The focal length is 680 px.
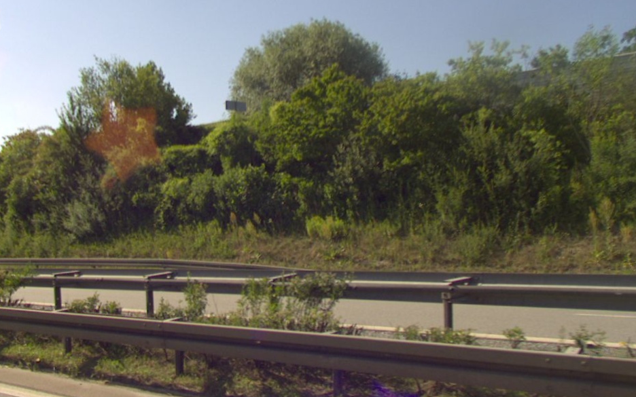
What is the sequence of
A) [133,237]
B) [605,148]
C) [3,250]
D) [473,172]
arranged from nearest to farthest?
[605,148], [473,172], [133,237], [3,250]

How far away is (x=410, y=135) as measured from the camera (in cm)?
2822

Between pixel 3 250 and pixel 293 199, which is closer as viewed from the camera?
pixel 293 199

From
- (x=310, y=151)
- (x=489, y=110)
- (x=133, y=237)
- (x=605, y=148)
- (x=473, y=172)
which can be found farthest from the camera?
(x=133, y=237)

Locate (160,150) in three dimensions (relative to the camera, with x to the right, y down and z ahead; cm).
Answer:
(-801, -245, 3398)

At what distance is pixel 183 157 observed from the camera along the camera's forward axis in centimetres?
3204

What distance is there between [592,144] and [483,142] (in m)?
3.15

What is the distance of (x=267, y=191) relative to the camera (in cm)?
2911

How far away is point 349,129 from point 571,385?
75.5ft

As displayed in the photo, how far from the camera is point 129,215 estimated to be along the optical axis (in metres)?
32.2

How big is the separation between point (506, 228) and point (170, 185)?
50.7 ft

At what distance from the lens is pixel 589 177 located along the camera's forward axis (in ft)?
74.9

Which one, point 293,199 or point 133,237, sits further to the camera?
point 133,237

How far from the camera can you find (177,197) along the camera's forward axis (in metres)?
30.9

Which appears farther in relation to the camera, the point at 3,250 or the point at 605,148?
the point at 3,250

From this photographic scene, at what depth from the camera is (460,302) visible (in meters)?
7.18

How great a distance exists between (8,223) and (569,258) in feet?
96.0

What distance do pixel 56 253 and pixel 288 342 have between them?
3045cm

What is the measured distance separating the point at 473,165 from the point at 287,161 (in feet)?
23.6

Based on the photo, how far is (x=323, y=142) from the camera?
1133 inches

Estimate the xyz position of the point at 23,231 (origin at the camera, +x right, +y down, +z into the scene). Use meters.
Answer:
(-16.56, 1.72, 36.04)

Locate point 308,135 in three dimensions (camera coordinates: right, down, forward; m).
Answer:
(-0.46, -2.46, 27.99)

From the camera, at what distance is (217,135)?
119ft
